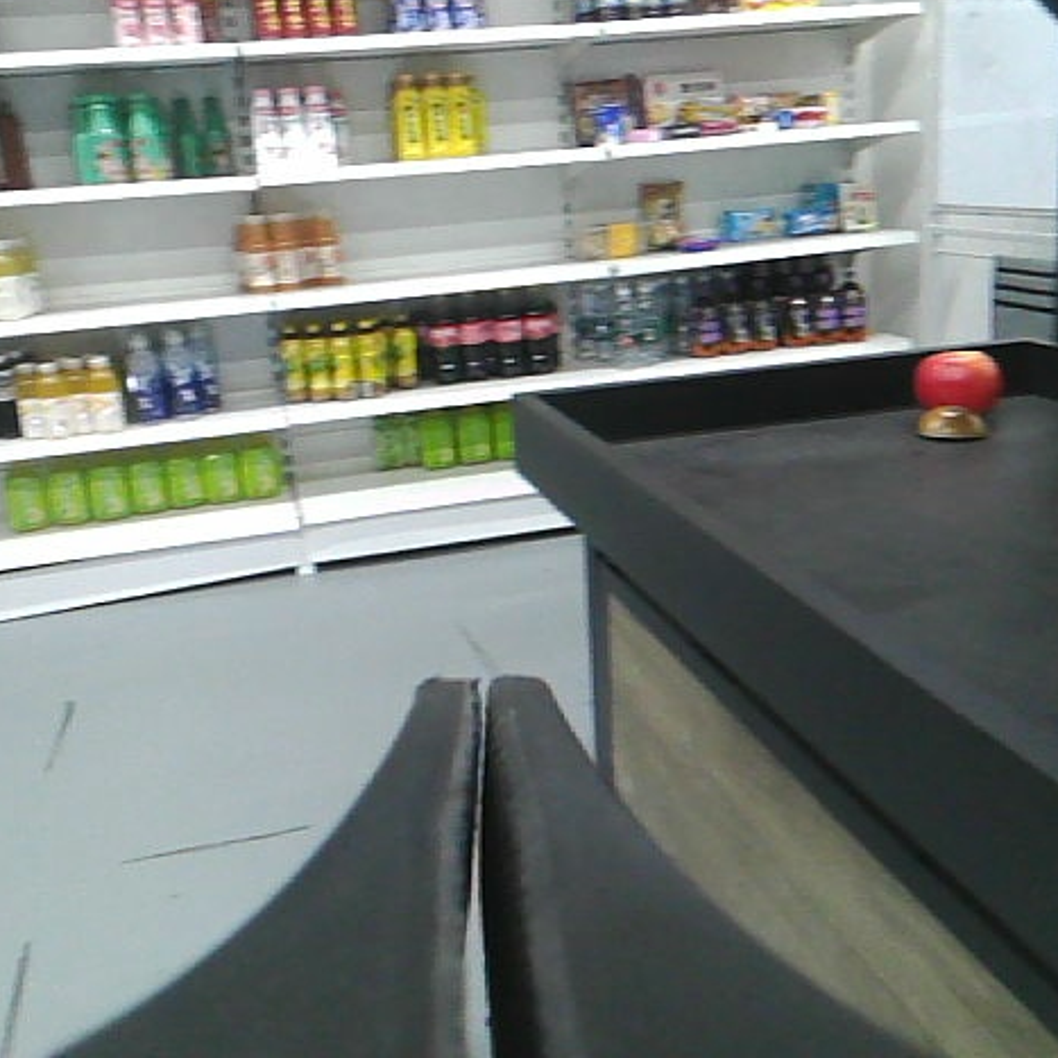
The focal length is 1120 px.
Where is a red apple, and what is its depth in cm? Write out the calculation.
Position in the image: (966, 377)
Edges: (914, 374), (1001, 384)
Size in the image = sqrt((1001 - 914)**2 + (384 - 374)**2) = 88 px
True size ~ 9.9 cm
Depth = focal length * true size / size in the image = 1120 * 9.9 / 88 = 126.0 cm
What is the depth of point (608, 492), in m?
1.067
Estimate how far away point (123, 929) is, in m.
1.608
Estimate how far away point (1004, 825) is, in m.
0.549
